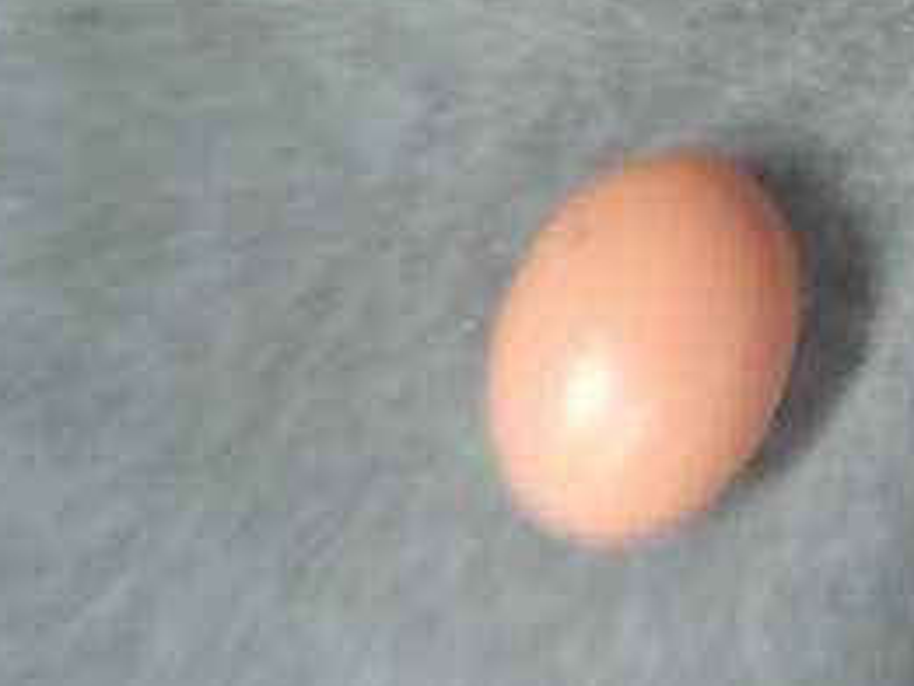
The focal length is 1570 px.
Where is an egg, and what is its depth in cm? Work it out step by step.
Location: (646, 330)
Edge pixels: (568, 534), (718, 160)
Span in the image = √((718 − 568)² + (534 − 160)²) = 403 px
Physical span ≈ 5.9 cm
Distance = focal length × physical span ÷ span in the image = 1570 × 5.9 ÷ 403 = 23.0 cm
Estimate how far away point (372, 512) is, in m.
0.265
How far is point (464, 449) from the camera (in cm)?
26.3
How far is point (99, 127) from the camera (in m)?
0.299
